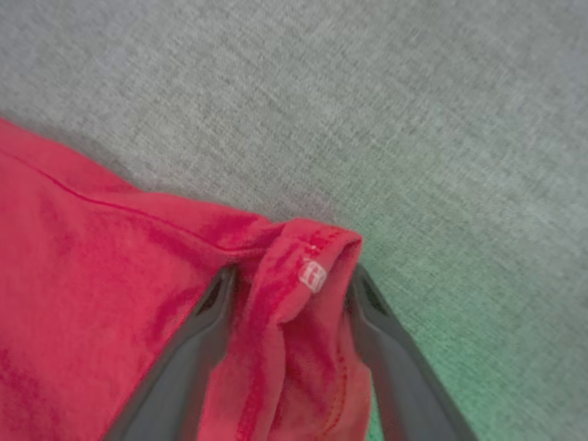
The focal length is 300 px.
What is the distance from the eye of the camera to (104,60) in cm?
10.5

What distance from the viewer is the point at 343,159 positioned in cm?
10.3

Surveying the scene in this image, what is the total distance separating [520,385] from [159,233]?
5.25 inches

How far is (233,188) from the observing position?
0.10 m

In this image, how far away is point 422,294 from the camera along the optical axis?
0.10 metres

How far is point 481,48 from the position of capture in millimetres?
100

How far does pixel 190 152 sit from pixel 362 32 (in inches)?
2.81

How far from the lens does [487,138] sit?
100 mm

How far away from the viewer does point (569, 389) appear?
0.333 ft

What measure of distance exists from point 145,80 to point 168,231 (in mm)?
55

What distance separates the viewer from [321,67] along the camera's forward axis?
0.10 m

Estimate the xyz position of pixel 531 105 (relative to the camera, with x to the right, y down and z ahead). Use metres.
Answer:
(0.078, -0.038, 0.100)

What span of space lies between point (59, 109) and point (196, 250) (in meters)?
0.08

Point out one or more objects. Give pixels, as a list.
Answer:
- small white tag [313, 278]

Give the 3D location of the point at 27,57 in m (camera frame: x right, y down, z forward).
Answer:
(-0.101, -0.062, 0.106)
